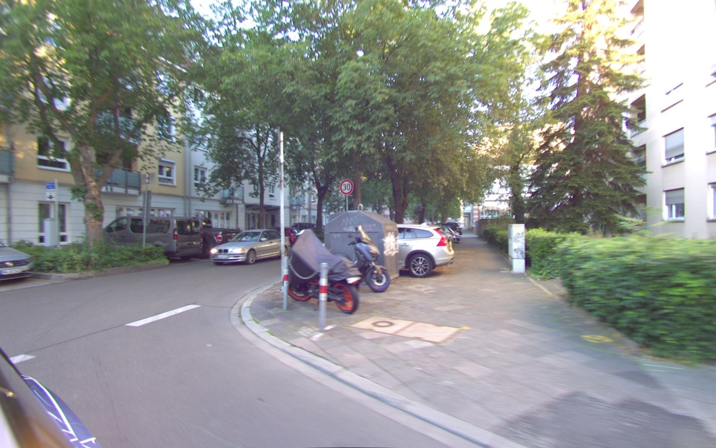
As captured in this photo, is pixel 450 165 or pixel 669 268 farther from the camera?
pixel 450 165

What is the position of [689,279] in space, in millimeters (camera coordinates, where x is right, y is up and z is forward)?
(3581, -581, 3955)

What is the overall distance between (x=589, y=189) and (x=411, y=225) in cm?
1232

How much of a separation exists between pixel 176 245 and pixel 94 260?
365 cm

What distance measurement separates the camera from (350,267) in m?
5.83

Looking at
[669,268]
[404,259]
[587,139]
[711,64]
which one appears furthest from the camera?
[587,139]

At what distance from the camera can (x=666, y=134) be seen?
19.1m

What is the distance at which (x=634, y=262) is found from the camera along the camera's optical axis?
13.6 feet

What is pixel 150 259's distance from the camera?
48.1ft

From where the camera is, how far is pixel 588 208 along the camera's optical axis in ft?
60.1

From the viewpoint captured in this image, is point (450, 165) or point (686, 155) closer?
point (450, 165)

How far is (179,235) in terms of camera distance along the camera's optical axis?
1599 cm

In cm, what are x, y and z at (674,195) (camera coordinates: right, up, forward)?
(1607, 134, 1856)

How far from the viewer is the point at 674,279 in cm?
389

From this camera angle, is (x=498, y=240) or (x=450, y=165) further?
(x=498, y=240)

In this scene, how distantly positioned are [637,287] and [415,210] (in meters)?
34.9

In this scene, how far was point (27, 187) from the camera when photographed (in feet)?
53.3

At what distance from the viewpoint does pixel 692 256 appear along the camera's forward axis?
3.80 metres

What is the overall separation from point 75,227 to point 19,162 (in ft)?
11.9

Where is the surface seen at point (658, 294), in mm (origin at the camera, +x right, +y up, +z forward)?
(3253, -737, 3961)

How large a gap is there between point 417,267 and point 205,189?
21.9 metres

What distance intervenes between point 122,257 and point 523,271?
13594 mm

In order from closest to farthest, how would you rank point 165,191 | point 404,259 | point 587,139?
point 404,259 → point 587,139 → point 165,191
